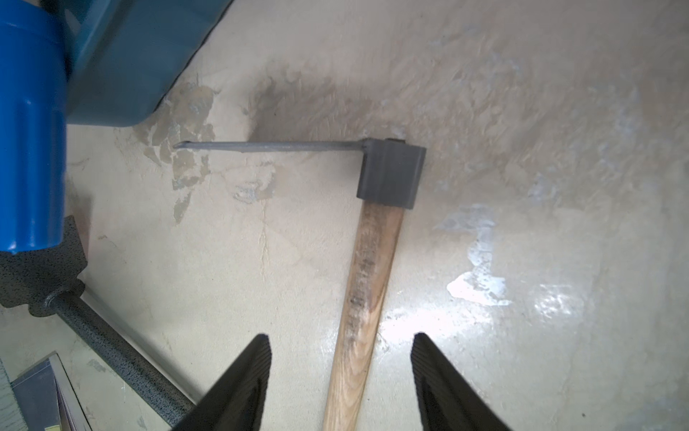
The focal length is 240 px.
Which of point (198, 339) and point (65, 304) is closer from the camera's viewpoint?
point (198, 339)

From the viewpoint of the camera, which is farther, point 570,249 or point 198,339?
point 198,339

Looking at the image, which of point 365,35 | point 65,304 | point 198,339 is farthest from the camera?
point 65,304

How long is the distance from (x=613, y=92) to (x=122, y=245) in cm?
40.9

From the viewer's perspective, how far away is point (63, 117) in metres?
0.131

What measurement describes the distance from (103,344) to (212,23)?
319 millimetres

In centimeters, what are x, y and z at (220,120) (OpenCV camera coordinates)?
(-9.6, -6.9, 19.4)

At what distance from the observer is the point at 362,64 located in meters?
0.151

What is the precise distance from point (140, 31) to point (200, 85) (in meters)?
0.054

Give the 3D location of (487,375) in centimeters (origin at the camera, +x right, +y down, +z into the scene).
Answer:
(9.3, 9.5, 15.3)

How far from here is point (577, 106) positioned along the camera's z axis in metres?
0.120

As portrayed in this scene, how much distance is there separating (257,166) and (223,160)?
3.4 cm

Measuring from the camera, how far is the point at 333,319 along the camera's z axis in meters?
0.187

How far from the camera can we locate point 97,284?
296 millimetres

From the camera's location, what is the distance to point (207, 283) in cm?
22.7

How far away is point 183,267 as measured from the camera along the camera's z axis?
9.28 inches

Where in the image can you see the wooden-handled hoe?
(367, 284)

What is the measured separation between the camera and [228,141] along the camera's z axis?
0.636ft
